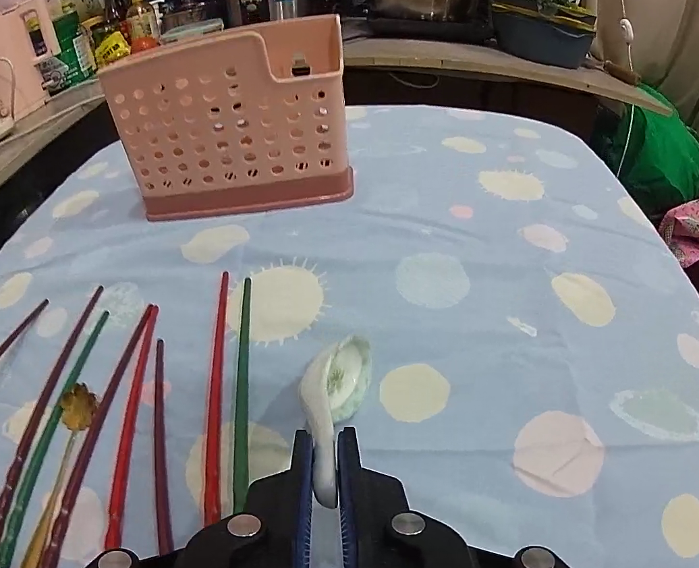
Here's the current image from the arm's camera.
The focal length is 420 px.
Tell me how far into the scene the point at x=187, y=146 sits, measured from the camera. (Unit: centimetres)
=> 29.4 cm.
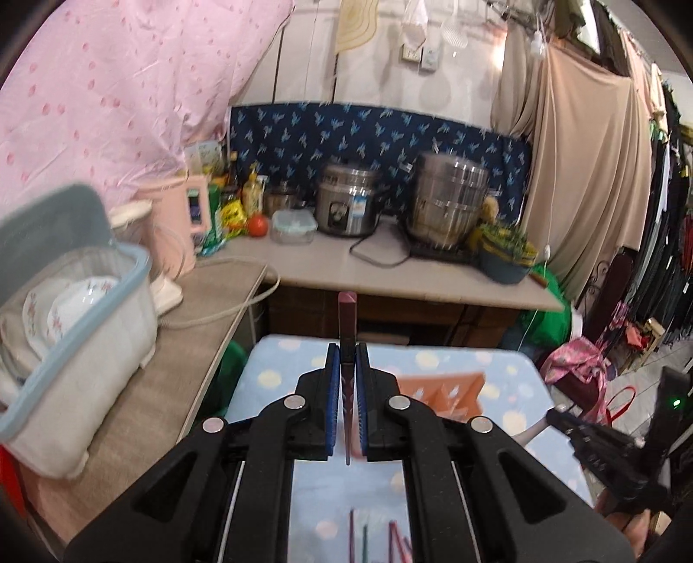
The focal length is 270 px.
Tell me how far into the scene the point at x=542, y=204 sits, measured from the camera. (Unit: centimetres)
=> 96.7 cm.
